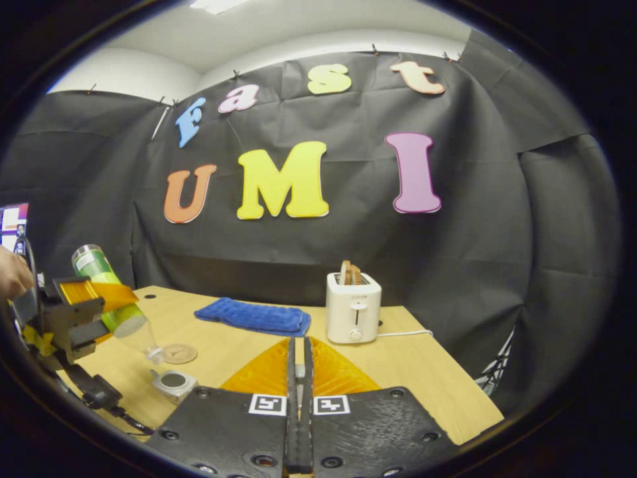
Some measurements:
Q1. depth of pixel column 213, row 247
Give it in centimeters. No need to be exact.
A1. 82 cm

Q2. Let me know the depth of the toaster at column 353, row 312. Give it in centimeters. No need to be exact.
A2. 46 cm

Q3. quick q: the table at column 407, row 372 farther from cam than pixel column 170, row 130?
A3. no

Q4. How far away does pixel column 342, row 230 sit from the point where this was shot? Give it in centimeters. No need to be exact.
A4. 70 cm

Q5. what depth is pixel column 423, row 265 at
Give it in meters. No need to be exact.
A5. 0.63 m

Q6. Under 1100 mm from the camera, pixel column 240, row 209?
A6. yes

